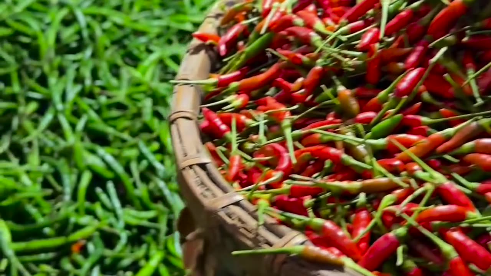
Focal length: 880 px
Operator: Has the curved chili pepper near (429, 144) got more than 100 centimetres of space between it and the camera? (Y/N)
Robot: N
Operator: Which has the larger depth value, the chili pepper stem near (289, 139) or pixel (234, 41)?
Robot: Pixel (234, 41)
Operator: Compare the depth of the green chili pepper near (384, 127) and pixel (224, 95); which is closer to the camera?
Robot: The green chili pepper near (384, 127)
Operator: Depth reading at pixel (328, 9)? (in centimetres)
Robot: 59.7 centimetres
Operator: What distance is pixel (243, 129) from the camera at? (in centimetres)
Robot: 56.6 centimetres
